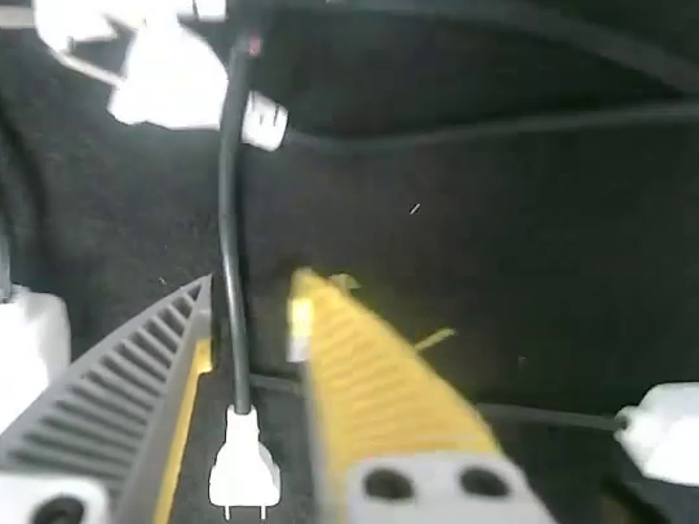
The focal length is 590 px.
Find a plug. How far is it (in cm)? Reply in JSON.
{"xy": [246, 479], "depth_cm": 18.6}
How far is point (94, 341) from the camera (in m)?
0.168
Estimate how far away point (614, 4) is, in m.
0.127
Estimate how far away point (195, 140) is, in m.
0.138
